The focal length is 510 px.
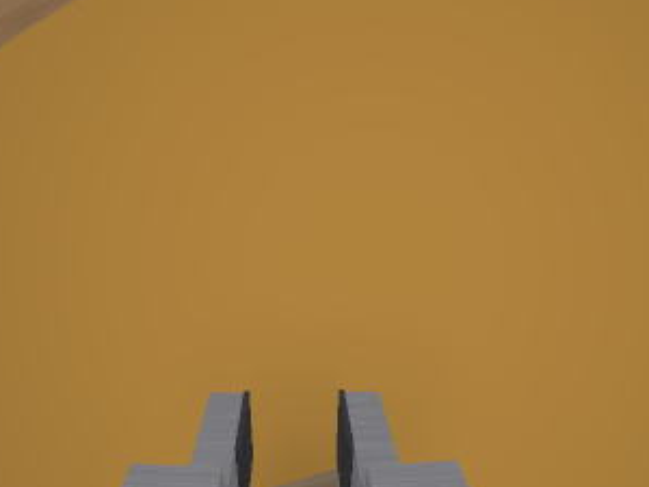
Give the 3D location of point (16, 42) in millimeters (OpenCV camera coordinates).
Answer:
(-127, -90, 177)

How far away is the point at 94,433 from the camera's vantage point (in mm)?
167

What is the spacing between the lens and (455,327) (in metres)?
0.156

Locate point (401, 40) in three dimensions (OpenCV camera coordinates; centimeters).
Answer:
(2.6, -6.8, 16.1)

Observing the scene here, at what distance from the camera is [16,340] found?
0.172m

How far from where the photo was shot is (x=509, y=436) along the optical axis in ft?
0.501

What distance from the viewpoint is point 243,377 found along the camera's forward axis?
0.162 metres

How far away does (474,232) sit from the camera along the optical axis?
15.7cm

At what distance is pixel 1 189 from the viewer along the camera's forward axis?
17.5 centimetres

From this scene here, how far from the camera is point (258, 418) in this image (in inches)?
6.34

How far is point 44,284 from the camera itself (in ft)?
0.561

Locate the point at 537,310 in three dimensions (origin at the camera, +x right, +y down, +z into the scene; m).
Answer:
(0.069, 0.020, 0.154)
